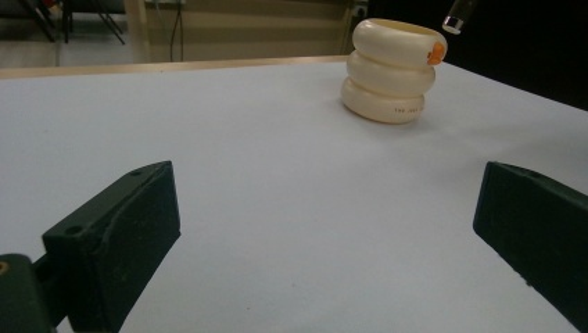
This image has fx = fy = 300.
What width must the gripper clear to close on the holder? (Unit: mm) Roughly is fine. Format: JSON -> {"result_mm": 99}
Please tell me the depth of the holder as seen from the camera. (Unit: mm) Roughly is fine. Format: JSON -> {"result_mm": 315}
